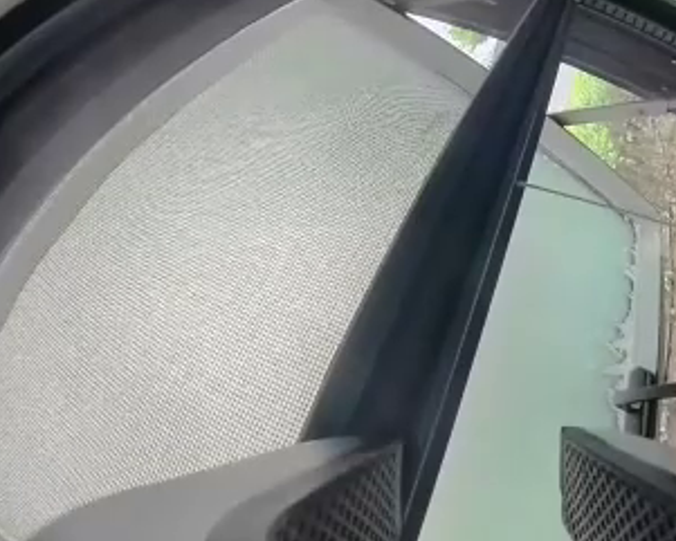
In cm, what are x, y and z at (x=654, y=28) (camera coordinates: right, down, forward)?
(37.3, -33.8, 25.2)

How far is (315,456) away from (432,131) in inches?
18.05

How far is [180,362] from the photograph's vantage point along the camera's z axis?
31.1cm

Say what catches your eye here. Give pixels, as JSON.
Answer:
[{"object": "bar", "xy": [468, 241]}, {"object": "mesh blind", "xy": [174, 261]}]

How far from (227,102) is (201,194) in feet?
0.419

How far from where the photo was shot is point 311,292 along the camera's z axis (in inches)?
13.76

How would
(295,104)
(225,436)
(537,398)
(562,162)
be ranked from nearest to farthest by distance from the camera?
(225,436), (537,398), (295,104), (562,162)

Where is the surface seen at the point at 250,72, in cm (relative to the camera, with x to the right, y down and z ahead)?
(-12.7, -24.7, 42.9)

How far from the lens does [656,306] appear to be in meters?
0.364

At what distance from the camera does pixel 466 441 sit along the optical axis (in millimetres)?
315

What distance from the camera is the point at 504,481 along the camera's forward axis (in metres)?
0.301

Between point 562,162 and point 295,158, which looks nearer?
point 295,158

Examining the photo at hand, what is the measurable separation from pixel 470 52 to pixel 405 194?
0.939ft

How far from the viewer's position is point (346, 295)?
1.162 feet

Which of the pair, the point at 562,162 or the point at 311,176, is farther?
the point at 562,162

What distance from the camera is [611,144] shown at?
0.433 meters

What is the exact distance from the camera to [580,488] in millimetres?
73

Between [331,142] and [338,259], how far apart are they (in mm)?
151
